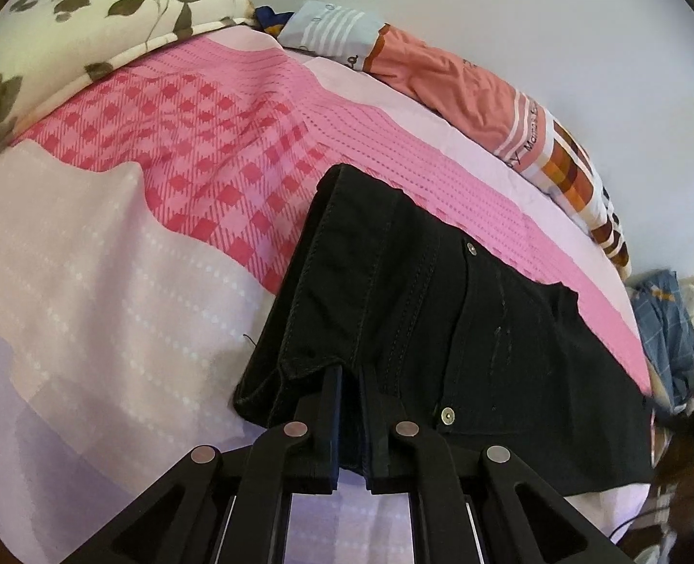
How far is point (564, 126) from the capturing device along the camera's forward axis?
488 millimetres

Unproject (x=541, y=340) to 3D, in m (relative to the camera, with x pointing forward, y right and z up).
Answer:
(0.210, 0.165, -0.048)

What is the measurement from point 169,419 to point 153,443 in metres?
0.014

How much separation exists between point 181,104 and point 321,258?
219 mm

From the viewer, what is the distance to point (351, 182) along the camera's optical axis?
0.156 m

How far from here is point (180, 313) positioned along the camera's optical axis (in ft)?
0.424

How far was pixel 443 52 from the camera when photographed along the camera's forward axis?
41.1cm

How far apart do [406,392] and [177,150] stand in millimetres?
218

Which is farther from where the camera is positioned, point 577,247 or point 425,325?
point 577,247

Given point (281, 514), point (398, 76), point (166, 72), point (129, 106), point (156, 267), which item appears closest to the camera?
point (281, 514)

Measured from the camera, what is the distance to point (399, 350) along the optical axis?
14.0cm

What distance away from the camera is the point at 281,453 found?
0.219 ft

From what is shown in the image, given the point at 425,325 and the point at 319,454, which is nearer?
the point at 319,454

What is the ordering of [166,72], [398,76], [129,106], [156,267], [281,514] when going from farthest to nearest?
1. [398,76]
2. [166,72]
3. [129,106]
4. [156,267]
5. [281,514]

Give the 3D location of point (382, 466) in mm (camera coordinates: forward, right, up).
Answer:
(66, 9, -48)

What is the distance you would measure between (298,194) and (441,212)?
143 mm

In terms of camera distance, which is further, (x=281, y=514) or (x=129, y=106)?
(x=129, y=106)

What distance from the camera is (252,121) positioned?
0.215 meters

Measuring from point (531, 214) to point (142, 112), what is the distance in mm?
517

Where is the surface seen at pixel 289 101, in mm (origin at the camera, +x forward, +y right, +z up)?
(227, -50, 161)

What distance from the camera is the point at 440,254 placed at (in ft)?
0.560

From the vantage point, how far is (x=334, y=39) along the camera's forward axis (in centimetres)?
35.1

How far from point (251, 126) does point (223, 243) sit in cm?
12.0
